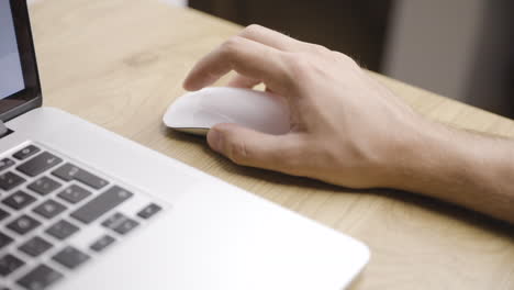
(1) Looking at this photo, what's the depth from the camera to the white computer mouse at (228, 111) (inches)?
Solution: 26.9 inches.
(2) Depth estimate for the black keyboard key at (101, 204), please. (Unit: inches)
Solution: 22.5 inches.
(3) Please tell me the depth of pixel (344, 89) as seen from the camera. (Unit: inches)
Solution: 25.9 inches.
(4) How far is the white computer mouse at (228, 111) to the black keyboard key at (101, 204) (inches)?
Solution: 5.9 inches.
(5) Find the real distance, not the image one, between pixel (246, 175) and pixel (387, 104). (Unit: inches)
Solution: 4.6 inches.
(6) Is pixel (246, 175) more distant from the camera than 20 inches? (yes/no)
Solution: Yes.
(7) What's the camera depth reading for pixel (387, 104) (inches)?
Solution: 26.1 inches.
